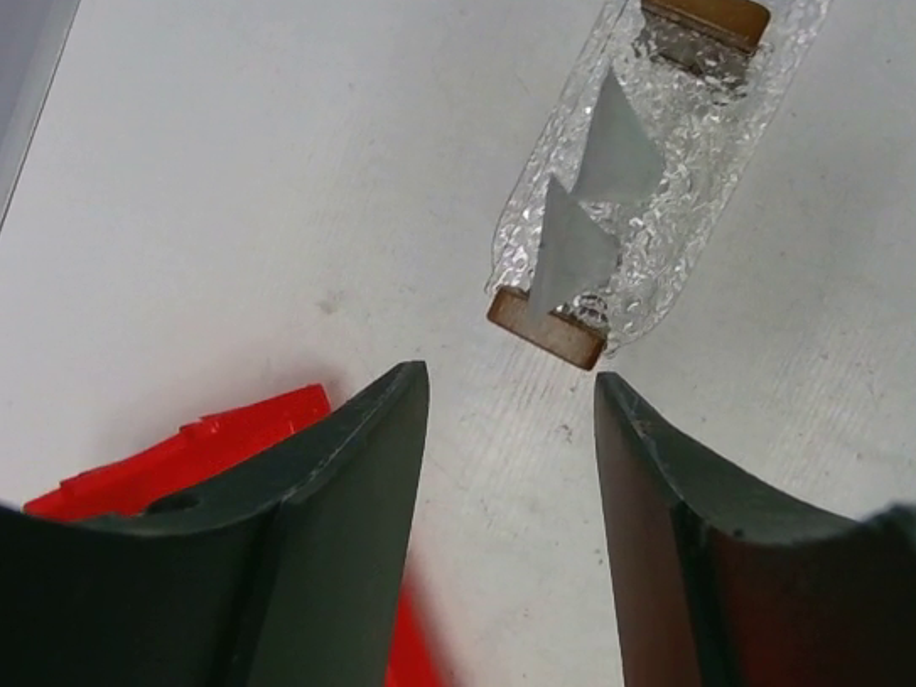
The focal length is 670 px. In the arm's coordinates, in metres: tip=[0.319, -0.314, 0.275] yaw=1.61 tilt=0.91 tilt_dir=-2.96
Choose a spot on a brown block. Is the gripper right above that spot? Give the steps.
Brown block: pixel (557, 333)
Spot straight below the gripper: (587, 345)
Offset right in the picture ≈ -0.015 m
Offset up in the picture ≈ 0.006 m
Picture right, in the arm's axes = (cos(yaw), sin(yaw)) = (cos(1.61), sin(1.61)) = (-0.039, 0.999)
Picture up, in the arm's axes = (-sin(yaw), cos(yaw)) = (-0.999, -0.039)
Move = offset right × picture right + offset up × picture up = -0.015 × (-0.039, 0.999) + 0.006 × (-0.999, -0.039) = (-0.005, -0.015) m
Target = tip + move = (0.319, -0.314) + (-0.005, -0.015) = (0.314, -0.329) m
Distance to move = √((-0.005)² + (-0.015)²) = 0.016 m
Lined up (within 0.02 m)? 0.016 < 0.02, so yes
